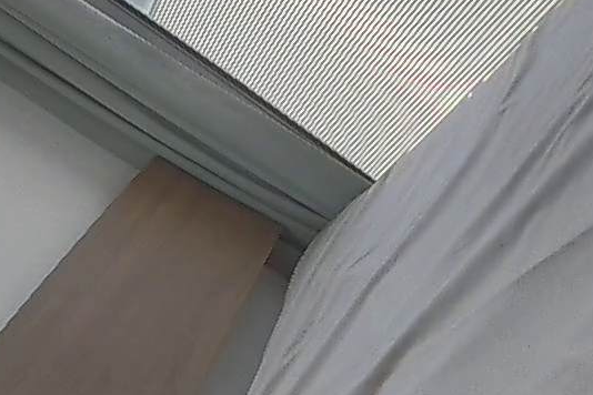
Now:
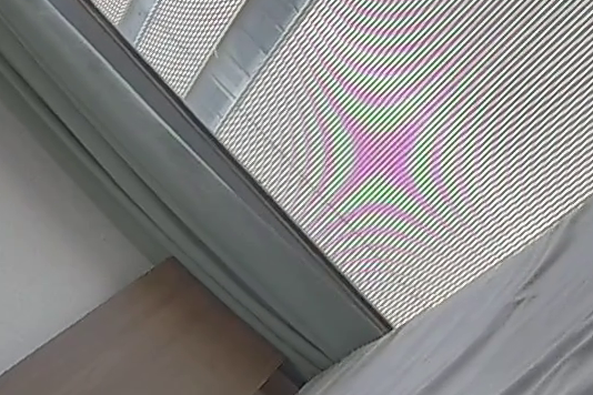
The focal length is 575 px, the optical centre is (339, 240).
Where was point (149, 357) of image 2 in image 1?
[161, 251]
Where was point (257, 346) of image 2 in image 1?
[255, 222]
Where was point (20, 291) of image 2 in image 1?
[22, 219]
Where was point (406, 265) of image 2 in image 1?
[380, 117]
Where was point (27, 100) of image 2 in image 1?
out of view
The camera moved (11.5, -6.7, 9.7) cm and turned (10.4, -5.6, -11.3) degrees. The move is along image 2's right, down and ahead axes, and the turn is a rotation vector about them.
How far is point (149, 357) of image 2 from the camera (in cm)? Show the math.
Same point in image 1: (161, 251)
Lens distortion: too large to triangulate
Depth by eye ≈ 123.7 cm
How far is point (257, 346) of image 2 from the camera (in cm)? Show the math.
Same point in image 1: (255, 222)
Lens distortion: small
Corrected for the turn = (255, 222) rotated by (-10.4, 5.6, 11.3) degrees = (306, 315)
Parallax in x = 306 − 257 = 49 px
Pixels from centre = 306 − 339 = -33 px
Depth = (focal length × move right − pixels from centre × move ahead) / parallax = (575 × 11.5 − (-33) × 9.7) / 49 = (6612.5 − (-320.1)) / 49 = 6932.6 / 49 = 141.5 cm
